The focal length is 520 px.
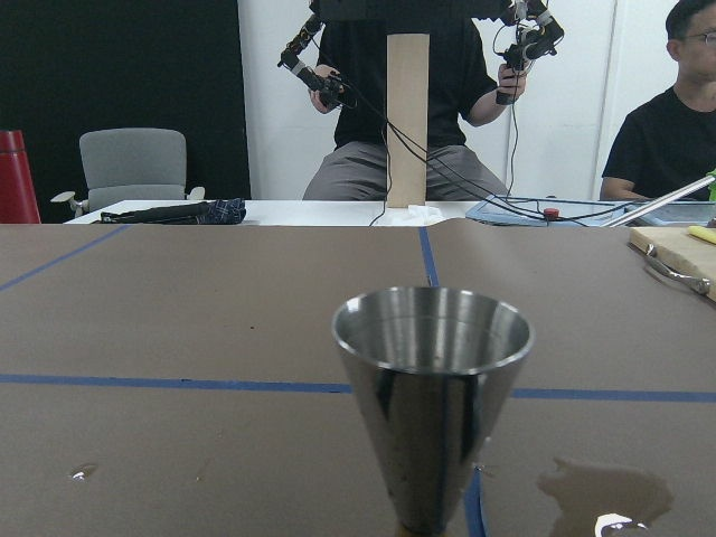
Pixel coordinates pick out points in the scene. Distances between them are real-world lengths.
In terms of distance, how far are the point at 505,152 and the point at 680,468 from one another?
2419mm

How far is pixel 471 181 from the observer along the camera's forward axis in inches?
58.31

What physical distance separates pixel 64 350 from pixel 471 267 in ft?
1.201

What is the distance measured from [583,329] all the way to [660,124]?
1.543 metres

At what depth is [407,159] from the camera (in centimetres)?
125.1

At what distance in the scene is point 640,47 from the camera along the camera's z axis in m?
2.329

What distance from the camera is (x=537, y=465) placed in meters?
0.250

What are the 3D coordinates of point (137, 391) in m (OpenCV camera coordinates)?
(-0.136, 0.073, 0.319)

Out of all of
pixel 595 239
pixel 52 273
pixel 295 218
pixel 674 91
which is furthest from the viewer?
pixel 674 91

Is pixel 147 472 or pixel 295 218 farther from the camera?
pixel 295 218

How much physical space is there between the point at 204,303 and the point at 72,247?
0.915 feet

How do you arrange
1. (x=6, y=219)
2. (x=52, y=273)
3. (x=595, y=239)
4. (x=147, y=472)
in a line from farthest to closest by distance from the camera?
(x=6, y=219)
(x=595, y=239)
(x=52, y=273)
(x=147, y=472)

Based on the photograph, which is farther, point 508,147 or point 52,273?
point 508,147

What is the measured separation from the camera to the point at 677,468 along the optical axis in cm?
24.6

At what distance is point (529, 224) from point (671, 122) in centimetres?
95.1

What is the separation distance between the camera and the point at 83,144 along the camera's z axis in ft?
7.415

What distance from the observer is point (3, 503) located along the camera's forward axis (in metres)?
0.231

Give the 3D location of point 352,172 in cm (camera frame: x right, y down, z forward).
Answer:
(-1.6, -28.4, 149.6)

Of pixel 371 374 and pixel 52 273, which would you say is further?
pixel 52 273

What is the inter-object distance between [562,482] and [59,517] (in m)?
0.223

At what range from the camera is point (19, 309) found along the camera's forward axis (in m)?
0.445

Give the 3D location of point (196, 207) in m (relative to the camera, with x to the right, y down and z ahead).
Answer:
(-0.332, -0.131, 1.065)

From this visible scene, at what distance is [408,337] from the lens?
150mm
